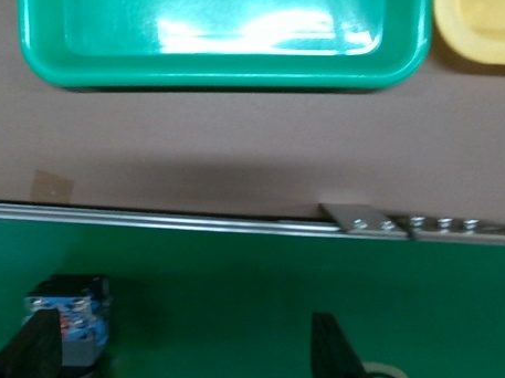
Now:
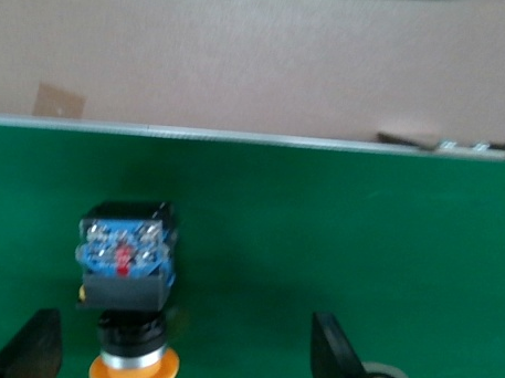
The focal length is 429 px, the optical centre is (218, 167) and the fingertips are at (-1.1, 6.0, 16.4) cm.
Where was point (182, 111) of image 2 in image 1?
[154, 190]
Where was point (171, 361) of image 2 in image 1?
out of view
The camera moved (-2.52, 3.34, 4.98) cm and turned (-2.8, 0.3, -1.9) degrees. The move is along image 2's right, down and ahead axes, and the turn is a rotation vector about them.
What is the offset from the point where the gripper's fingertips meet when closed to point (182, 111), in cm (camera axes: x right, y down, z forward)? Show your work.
In image 1: (154, 190)
Lens distortion: small
Corrected for the turn = (154, 190) rotated by (2.8, -0.3, 1.9) degrees = (151, 167)
Shift in y = 167 - 111 = 56 px
Pixels from centre = 167 - 167 = 0 px
Depth = (focal length * move down - pixels from centre * move ahead) / shift = (429 * 3.34 - 0 * 4.98) / 56 = (1432.86 - 0) / 56 = 1432.86 / 56 = 25.6 cm
Right of the camera = (x - centre x) * depth / focal length = (182 - 218) * 25.6 / 429 = -2.1 cm
Down from the camera = (y - centre y) * depth / focal length = (111 - 167) * 25.6 / 429 = -3.3 cm
From the fingertips = (right, down, depth) - fingertips = (-2.1, -3.3, 25.6) - (-1.1, 6.0, 16.4) = (-1.0, -9.3, 9.2) cm
Between the fingers? no
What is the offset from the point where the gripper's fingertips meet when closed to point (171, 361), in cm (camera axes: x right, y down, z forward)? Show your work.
In image 1: out of view, so can't triangulate
Depth ~ 17.4 cm
Right of the camera = (x - centre x) * depth / focal length = (171 - 218) * 17.4 / 429 = -1.9 cm
Down from the camera = (y - centre y) * depth / focal length = (361 - 167) * 17.4 / 429 = 7.9 cm
From the fingertips = (right, down, depth) - fingertips = (-1.9, 7.9, 17.4) - (-1.1, 6.0, 16.4) = (-0.8, 1.9, 1.0) cm
Between the fingers? no
